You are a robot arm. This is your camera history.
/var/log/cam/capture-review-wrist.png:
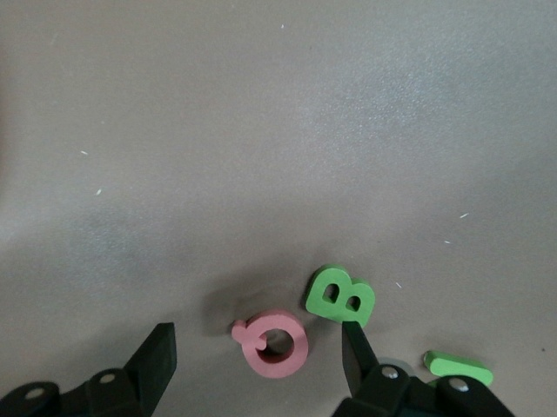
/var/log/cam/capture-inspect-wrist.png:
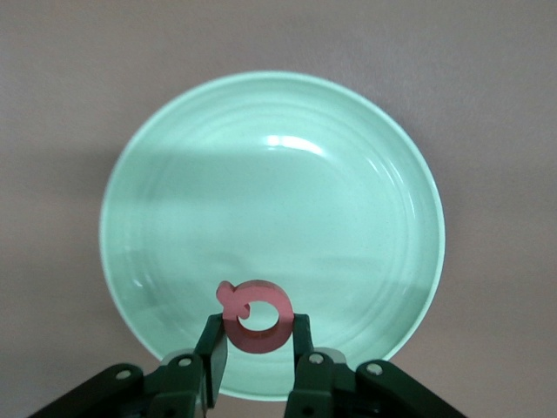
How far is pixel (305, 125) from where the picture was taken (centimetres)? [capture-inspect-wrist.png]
Approx. 19.7 cm

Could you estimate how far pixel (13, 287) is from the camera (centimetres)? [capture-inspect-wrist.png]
Approx. 22.6 cm

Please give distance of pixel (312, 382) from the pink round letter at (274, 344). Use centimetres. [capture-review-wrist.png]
Approx. 2.9 cm

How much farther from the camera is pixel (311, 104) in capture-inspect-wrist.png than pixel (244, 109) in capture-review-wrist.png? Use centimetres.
2.7 cm

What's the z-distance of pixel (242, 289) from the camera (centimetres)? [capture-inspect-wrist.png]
Approx. 15.5 cm

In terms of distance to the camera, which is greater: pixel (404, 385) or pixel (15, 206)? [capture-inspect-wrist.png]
Pixel (15, 206)

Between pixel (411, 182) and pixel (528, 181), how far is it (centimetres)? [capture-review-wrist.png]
Approx. 5.7 cm

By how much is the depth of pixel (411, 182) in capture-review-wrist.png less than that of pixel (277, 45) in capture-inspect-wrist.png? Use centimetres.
2.9 cm

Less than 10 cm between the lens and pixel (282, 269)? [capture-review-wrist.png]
No

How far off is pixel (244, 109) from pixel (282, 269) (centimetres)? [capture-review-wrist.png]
Approx. 8.1 cm

